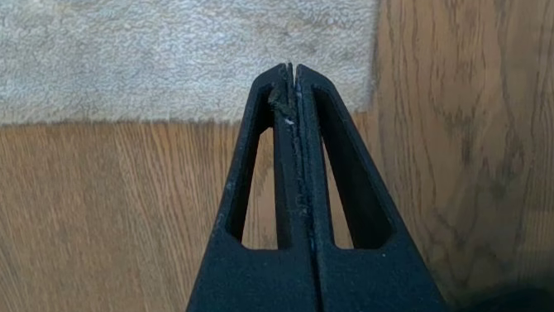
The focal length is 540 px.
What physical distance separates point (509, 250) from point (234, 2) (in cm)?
37.1

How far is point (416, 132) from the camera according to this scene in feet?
1.629

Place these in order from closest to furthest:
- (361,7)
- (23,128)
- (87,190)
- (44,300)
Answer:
1. (361,7)
2. (23,128)
3. (87,190)
4. (44,300)

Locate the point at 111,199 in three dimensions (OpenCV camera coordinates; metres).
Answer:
(-0.164, 0.042, 0.526)

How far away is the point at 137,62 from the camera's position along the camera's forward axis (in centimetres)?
44.6

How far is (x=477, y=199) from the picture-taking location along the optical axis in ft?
1.743

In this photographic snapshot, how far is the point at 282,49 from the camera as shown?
433mm

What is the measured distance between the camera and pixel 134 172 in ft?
1.678

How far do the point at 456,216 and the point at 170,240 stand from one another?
28.5 centimetres

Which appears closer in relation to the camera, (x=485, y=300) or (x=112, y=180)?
(x=112, y=180)

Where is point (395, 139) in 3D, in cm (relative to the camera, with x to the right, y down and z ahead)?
(10.7, -1.6, 49.9)

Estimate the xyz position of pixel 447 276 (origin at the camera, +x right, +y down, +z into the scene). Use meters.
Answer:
(0.174, 0.122, 0.575)

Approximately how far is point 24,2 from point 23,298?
33.3 cm

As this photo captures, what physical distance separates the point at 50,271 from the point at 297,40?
0.364m

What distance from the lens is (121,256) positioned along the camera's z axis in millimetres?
559

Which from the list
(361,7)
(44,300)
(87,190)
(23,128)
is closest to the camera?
(361,7)

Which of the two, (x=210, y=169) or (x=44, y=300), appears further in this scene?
(x=44, y=300)

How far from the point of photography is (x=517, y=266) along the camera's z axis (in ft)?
1.869

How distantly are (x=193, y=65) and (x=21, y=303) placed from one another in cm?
35.0

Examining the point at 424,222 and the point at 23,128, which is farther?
the point at 424,222

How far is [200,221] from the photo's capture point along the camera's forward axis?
541 mm

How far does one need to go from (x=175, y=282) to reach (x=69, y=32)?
28.3 centimetres

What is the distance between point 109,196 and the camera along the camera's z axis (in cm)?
52.4
